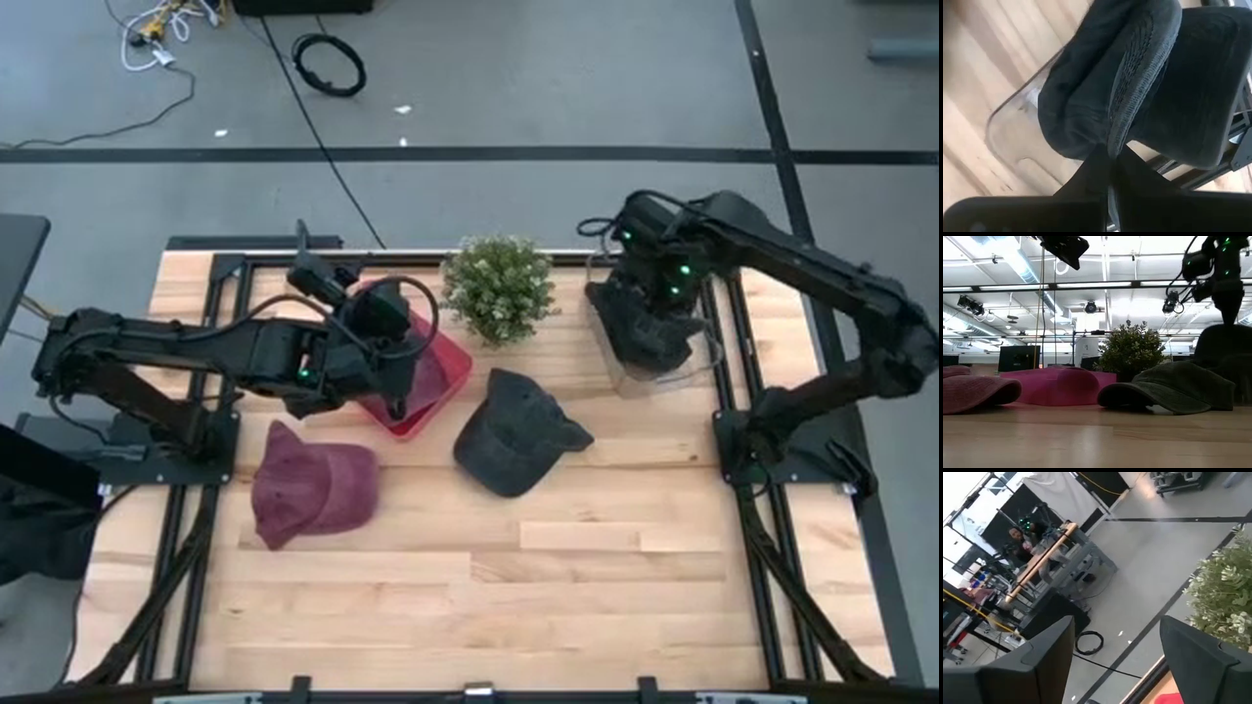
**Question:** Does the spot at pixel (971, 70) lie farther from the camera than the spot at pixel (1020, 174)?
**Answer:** no

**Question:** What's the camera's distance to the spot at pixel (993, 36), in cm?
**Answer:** 24.5

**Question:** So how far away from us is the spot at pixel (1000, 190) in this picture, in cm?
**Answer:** 30.5

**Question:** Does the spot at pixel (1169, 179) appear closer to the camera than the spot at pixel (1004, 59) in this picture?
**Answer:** no

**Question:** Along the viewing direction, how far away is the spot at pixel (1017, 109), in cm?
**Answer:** 27.5

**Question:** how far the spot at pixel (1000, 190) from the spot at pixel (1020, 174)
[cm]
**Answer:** 4.1

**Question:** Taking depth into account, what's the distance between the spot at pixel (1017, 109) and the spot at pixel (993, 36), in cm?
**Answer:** 9.4

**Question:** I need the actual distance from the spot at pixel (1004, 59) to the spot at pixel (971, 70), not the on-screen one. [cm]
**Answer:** 4.4

